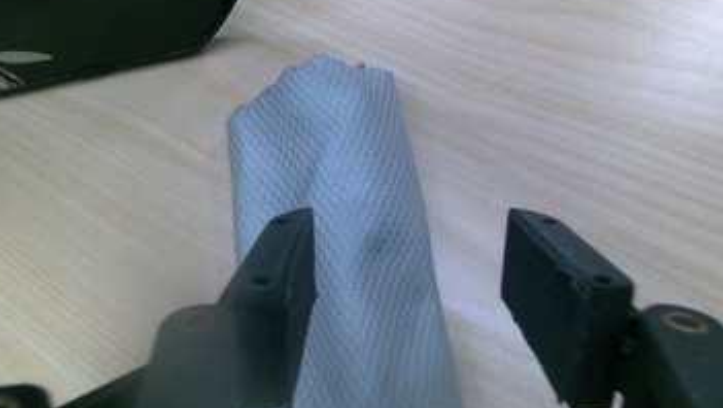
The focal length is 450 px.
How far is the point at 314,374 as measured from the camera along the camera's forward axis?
0.128m

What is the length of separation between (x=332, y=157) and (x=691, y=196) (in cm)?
13.3

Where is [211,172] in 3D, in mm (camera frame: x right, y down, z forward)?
(-60, -13, 180)

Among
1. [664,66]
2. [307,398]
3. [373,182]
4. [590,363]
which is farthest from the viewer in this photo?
[664,66]

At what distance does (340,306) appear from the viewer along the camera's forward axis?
13.6 centimetres

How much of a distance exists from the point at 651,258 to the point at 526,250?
9.7 cm

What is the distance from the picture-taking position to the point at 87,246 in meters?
0.170

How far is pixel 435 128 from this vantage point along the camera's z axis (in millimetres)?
182

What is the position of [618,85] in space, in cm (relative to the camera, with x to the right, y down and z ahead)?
(10.8, -5.0, 18.6)

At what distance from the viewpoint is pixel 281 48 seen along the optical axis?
20.5 cm

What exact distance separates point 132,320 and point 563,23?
0.706ft

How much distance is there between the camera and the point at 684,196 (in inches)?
6.42

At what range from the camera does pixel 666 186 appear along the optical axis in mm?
165

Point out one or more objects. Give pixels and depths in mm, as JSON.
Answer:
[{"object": "cloth", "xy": [347, 176], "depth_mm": 152}]

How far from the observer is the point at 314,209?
149mm

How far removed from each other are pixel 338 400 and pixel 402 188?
0.072 m

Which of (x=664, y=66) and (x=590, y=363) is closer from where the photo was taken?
(x=590, y=363)

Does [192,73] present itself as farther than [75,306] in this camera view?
Yes
